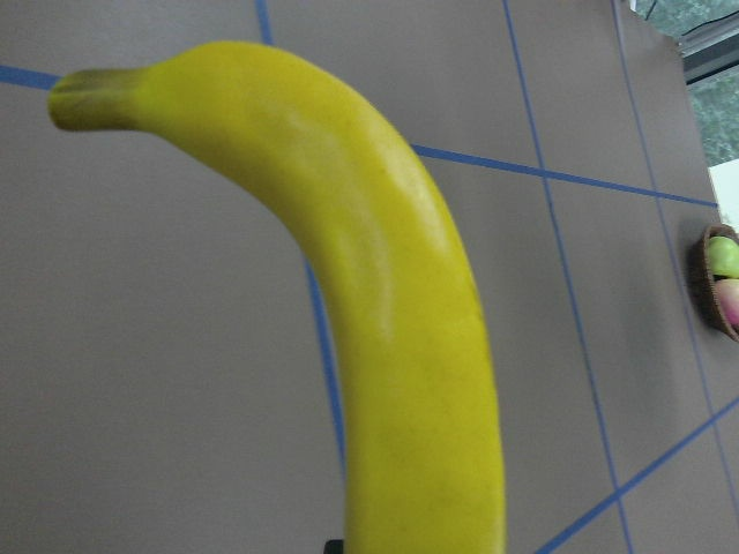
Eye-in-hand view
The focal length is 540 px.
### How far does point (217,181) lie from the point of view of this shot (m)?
0.360 meters, roughly.

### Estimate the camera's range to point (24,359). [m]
Roughly 0.267 meters.

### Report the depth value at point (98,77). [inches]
5.0 inches or so.

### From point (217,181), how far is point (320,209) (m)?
My estimate is 0.281 meters.

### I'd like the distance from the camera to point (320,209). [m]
It's about 0.100 meters away.

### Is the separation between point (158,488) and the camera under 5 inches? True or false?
false

